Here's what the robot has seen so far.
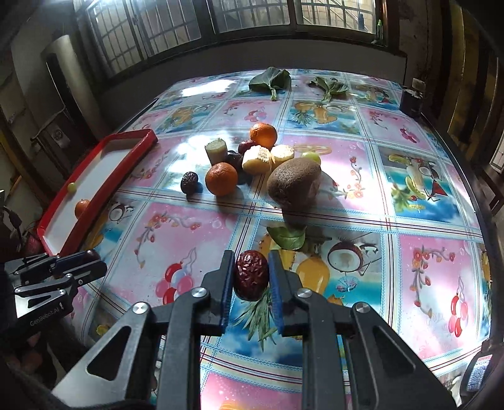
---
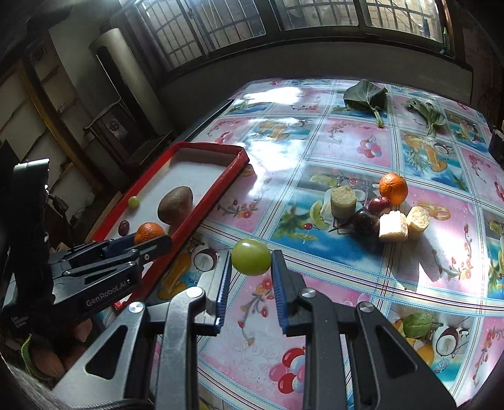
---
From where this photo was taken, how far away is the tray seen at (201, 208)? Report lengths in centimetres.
About 24.3 centimeters.

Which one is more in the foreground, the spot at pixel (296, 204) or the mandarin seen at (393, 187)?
The mandarin seen at (393, 187).

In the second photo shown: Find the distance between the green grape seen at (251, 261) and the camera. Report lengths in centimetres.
About 11.0 centimeters.

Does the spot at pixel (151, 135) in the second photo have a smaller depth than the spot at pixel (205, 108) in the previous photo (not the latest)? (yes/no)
No.

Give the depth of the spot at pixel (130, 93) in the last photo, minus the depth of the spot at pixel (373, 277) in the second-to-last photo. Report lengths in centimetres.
116.2 centimeters.

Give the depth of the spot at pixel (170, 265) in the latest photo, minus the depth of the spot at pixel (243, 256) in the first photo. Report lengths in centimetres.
11.7 centimeters.

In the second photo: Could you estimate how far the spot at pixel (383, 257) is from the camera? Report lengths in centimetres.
About 15.4 centimeters.

